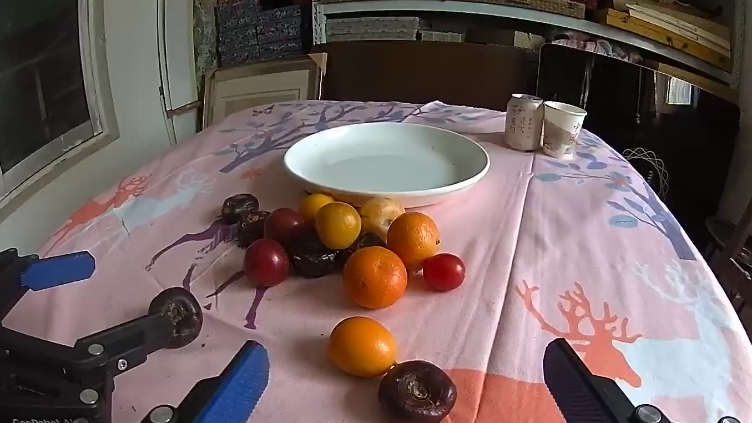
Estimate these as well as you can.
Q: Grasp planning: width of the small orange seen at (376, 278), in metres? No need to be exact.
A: 0.04 metres
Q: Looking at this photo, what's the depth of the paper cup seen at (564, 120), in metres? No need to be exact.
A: 0.47 metres
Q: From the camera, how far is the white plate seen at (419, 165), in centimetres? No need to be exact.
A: 45 centimetres
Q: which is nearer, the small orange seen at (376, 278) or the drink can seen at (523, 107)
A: the small orange
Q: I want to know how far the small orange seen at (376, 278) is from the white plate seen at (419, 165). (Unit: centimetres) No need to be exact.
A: 26 centimetres
